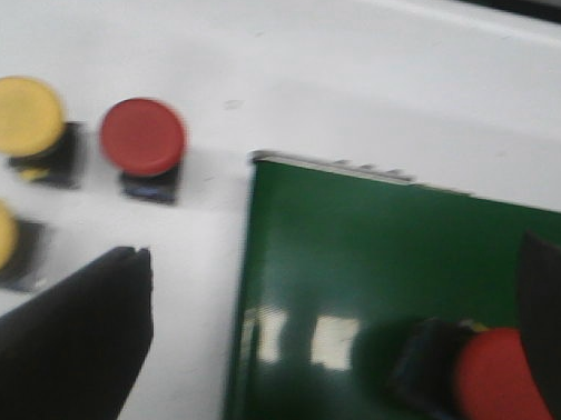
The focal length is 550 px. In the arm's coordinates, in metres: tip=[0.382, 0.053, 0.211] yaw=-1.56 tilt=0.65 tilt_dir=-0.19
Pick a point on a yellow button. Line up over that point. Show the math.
Yellow button: pixel (21, 123)
Spot straight below the gripper: (277, 313)
Gap right in the picture ≈ -0.116 m
Gap up in the picture ≈ 0.078 m
Picture right, in the arm's axes = (cos(yaw), sin(yaw)) = (cos(-1.56), sin(-1.56)) = (0.011, -1.000)
Picture up, in the arm's axes = (-sin(yaw), cos(yaw)) = (1.000, 0.011)
Move = gap right × picture right + gap up × picture up = -0.116 × (0.011, -1.000) + 0.078 × (1.000, 0.011) = (0.077, 0.117) m
New position = tip + move = (0.382, 0.053) + (0.077, 0.117) = (0.459, 0.170) m
Distance to move = √(0.077² + 0.117²) = 0.140 m
Lined up to begin with (within 0.02 m)? 0.140 ≥ 0.02, so no
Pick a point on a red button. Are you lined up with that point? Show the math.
Red button: pixel (143, 135)
Spot straight below the gripper: (277, 313)
Gap right in the picture ≈ -0.065 m
Gap up in the picture ≈ 0.077 m
Picture right, in the arm's axes = (cos(yaw), sin(yaw)) = (cos(-1.56), sin(-1.56)) = (0.011, -1.000)
Picture up, in the arm's axes = (-sin(yaw), cos(yaw)) = (1.000, 0.011)
Move = gap right × picture right + gap up × picture up = -0.065 × (0.011, -1.000) + 0.077 × (1.000, 0.011) = (0.076, 0.066) m
New position = tip + move = (0.382, 0.053) + (0.076, 0.066) = (0.458, 0.119) m
Distance to move = √(0.076² + 0.066²) = 0.101 m
Lined up (within 0.02 m)? 0.101 ≥ 0.02, so no
